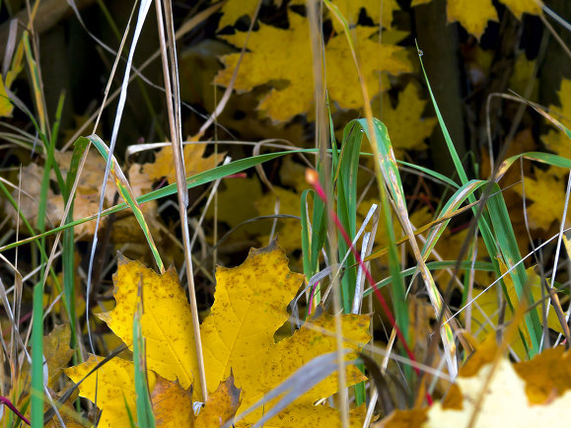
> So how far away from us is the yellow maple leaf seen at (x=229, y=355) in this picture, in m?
0.522 metres.
